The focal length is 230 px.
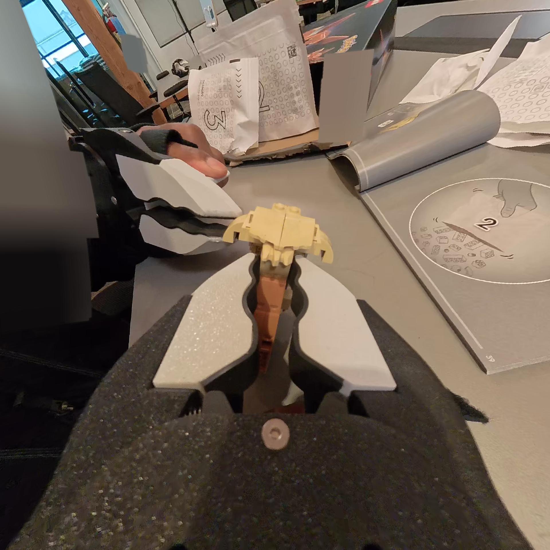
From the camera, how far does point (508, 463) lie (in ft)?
0.358

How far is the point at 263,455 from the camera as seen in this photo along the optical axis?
0.047 meters

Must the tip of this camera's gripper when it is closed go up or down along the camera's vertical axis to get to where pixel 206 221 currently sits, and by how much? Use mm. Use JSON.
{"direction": "up", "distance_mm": 36}

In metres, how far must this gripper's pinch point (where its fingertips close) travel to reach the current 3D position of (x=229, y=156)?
0.299

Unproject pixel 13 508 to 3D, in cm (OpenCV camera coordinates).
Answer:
(-16.7, 14.9, 14.7)

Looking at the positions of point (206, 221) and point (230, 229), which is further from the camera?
point (206, 221)

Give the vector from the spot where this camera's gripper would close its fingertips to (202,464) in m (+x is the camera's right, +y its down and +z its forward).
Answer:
(-0.014, 0.046, -0.099)

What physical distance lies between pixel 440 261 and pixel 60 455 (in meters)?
0.322

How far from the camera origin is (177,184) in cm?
14.0

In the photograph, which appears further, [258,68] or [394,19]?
[394,19]

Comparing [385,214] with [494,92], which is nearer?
[385,214]

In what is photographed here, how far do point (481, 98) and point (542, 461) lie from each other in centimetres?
27.1

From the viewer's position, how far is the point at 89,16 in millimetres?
1857

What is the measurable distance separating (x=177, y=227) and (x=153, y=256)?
0.052 meters

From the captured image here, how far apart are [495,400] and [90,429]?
177 mm

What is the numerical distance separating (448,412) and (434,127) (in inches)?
9.95

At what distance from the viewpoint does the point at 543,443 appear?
109mm

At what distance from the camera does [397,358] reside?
7.1 centimetres

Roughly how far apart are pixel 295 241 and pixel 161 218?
110mm

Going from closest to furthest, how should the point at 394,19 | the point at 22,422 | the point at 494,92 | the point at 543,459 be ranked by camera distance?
the point at 543,459 → the point at 22,422 → the point at 494,92 → the point at 394,19

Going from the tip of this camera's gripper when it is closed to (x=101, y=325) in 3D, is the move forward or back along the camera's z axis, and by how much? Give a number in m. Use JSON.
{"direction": "forward", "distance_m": 0.116}

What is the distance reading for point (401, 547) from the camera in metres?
0.037

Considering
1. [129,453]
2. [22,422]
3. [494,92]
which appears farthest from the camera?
[494,92]

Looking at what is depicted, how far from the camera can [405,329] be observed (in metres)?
0.158

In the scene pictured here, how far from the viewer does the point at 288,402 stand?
15.5 centimetres

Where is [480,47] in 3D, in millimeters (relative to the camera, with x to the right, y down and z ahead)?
(301, -333, 338)

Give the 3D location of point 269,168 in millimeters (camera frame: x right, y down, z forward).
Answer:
(-8, -159, 345)
